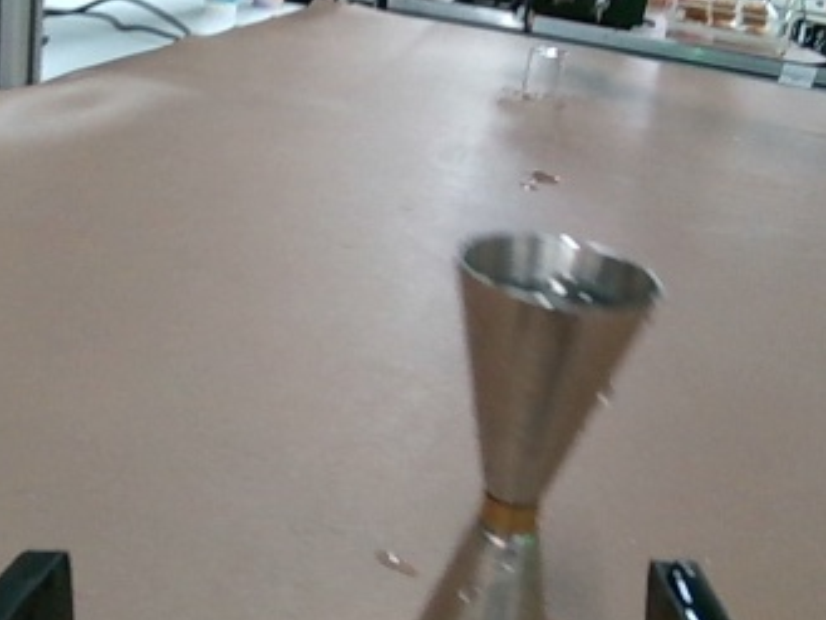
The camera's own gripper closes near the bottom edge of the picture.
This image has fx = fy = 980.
how much further forward from the gripper tips to the jigger at (556, 304)
(Unit: metres) Digits only. 0.04
In the gripper's frame of reference, is the jigger at (556, 304) up or down from the jaws' axis, and how much? (Unit: metres) Digits only. Use signs: + is down. -0.04
Left of the end effector or right of it, where's the jigger at (556, 304)? right
